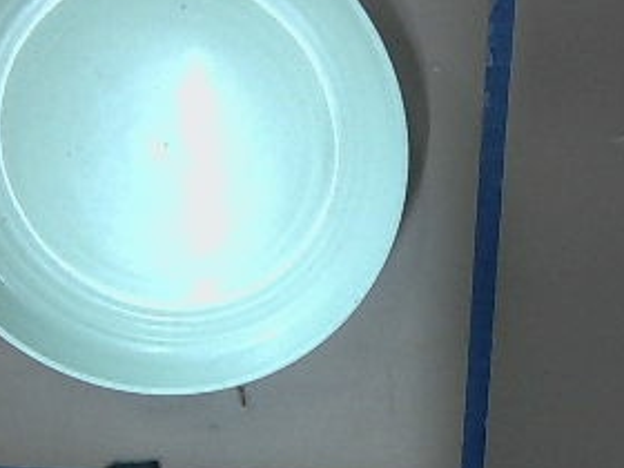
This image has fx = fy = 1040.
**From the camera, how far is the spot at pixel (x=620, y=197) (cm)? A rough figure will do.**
42

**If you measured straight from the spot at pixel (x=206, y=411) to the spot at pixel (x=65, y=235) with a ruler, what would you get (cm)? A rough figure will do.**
10

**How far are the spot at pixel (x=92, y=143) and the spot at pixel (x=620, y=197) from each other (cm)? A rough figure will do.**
21

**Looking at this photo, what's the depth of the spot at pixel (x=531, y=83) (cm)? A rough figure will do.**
41

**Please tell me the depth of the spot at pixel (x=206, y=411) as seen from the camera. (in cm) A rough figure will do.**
46

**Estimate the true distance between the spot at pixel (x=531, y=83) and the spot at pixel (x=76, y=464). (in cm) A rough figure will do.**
26

